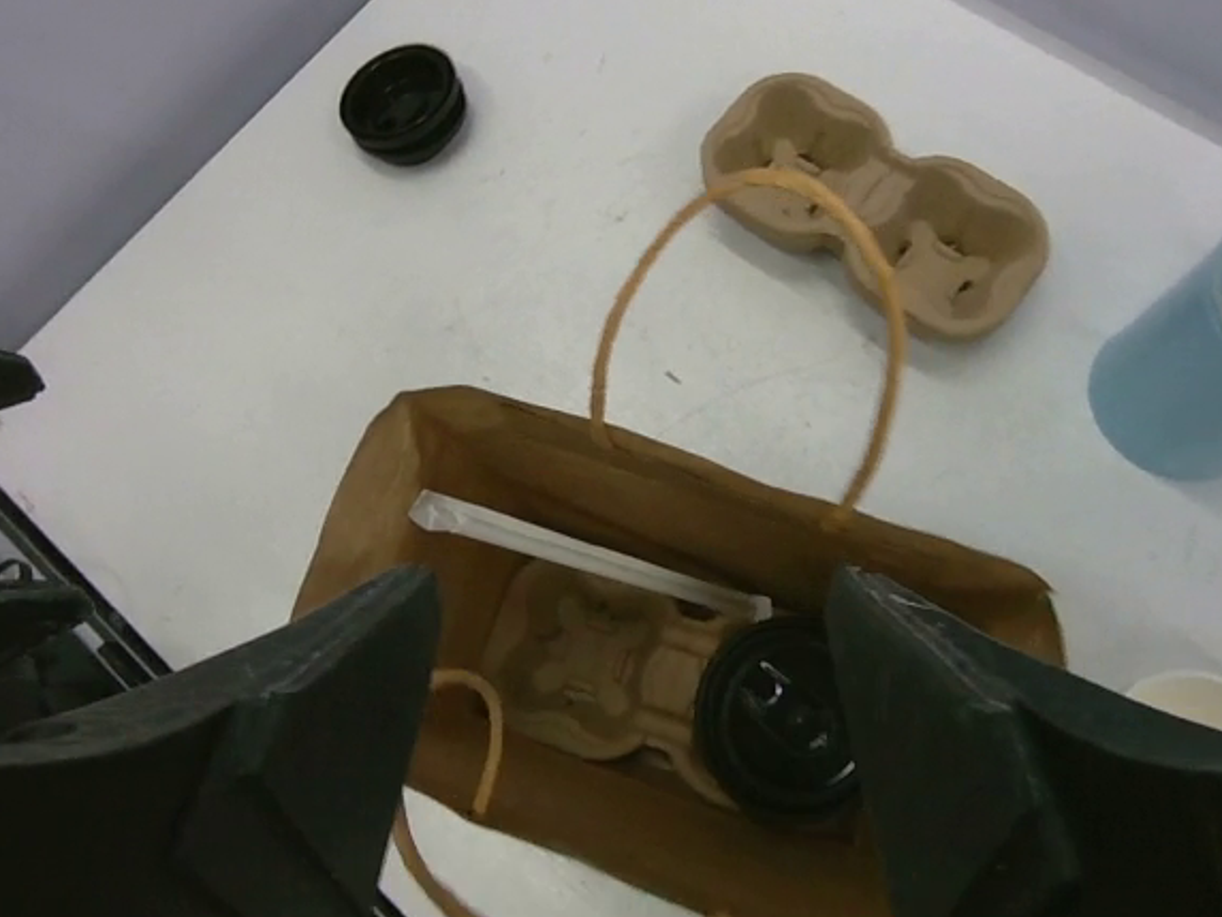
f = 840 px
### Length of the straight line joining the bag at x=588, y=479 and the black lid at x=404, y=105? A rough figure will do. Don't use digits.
four hundred seventeen millimetres

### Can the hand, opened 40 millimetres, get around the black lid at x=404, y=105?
no

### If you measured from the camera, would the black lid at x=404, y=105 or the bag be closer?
the bag

